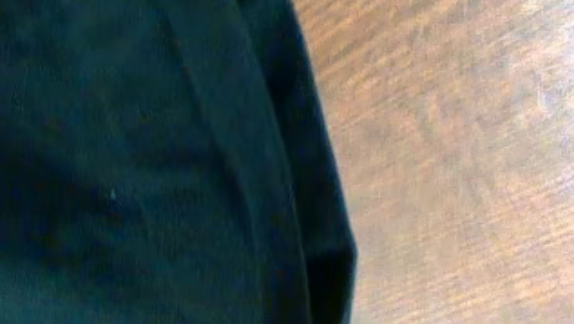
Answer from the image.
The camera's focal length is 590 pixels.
The estimated depth of the surface at (330, 149) from the camera is 0.141m.
Comparing the surface at (437, 98) with the surface at (64, 265), the nearer to the camera is the surface at (437, 98).
The camera depth at the surface at (538, 162) is 0.133m.
The z-distance from the camera to the surface at (571, 274) is 0.144m.
Measured from the camera, the surface at (207, 133) is 0.138m away.
The surface at (451, 219) is at a depth of 0.145m.
The straight-line distance between the surface at (64, 265) and the surface at (538, 162) is 0.121m.
